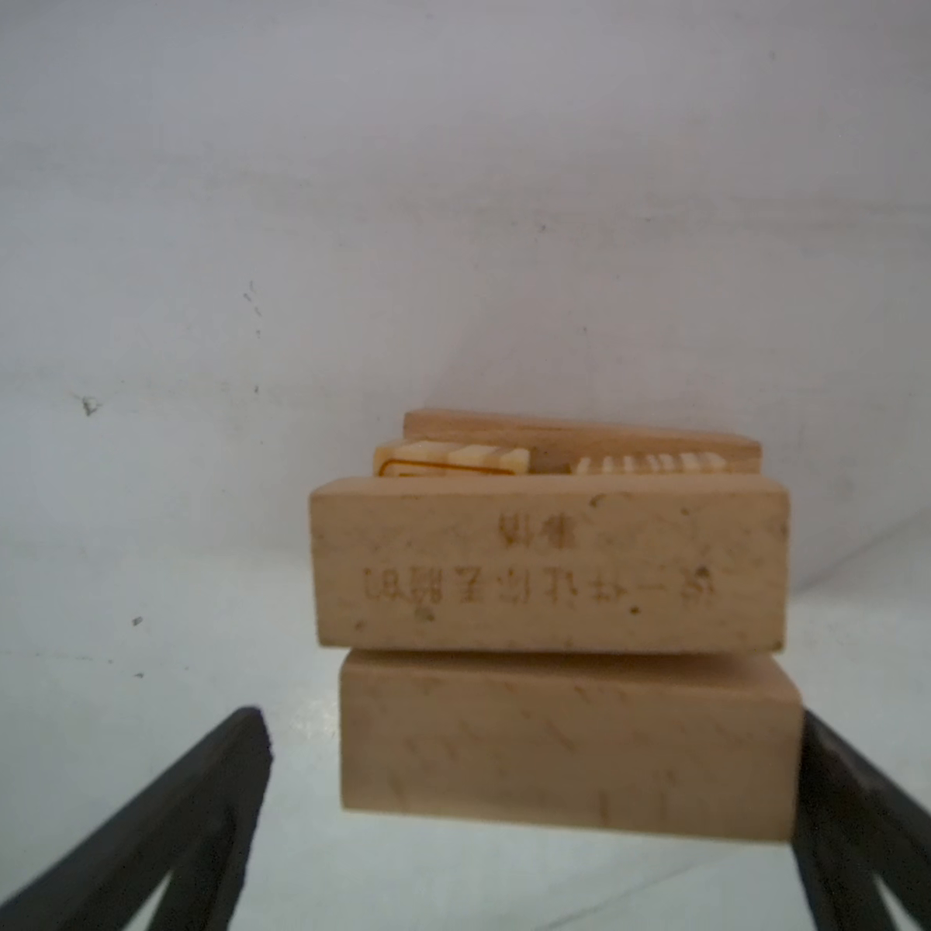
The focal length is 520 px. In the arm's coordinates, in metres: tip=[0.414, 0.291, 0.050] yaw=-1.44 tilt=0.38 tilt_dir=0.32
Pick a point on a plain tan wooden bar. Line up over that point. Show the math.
Plain tan wooden bar: at (559, 441)
Going straight down, the gripper lands at: (513, 739)
Error right in the picture ≈ 0.009 m
Error up in the picture ≈ 0.049 m
Picture right, in the arm's axes = (cos(yaw), sin(yaw)) = (cos(-1.44), sin(-1.44)) = (0.130, -0.991)
Picture up, in the arm's axes = (-sin(yaw), cos(yaw)) = (0.991, 0.130)
Move = error right × picture right + error up × picture up = 0.009 × (0.130, -0.991) + 0.049 × (0.991, 0.130) = (0.050, -0.003) m
Goal = tip + move = (0.414, 0.291) + (0.050, -0.003) = (0.464, 0.288) m
Distance to move = √(0.050² + (-0.003)²) = 0.050 m
Lined up to begin with (within 0.02 m)? 0.050 ≥ 0.02, so no
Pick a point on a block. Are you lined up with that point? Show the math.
Block: at (657, 745)
Going straight down, the gripper lands at: (513, 739)
Error right in the picture ≈ 0.024 m
Error up in the picture ≈ 0.006 m
Picture right, in the arm's axes = (cos(yaw), sin(yaw)) = (cos(-1.44), sin(-1.44)) = (0.130, -0.991)
Picture up, in the arm's axes = (-sin(yaw), cos(yaw)) = (0.991, 0.130)
Move = error right × picture right + error up × picture up = 0.024 × (0.130, -0.991) + 0.006 × (0.991, 0.130) = (0.009, -0.023) m
Goal = tip + move = (0.414, 0.291) + (0.009, -0.023) = (0.423, 0.268) m
Distance to move = √(0.009² + (-0.023)²) = 0.025 m
Lined up (within 0.02 m)? 0.025 ≥ 0.02, so no
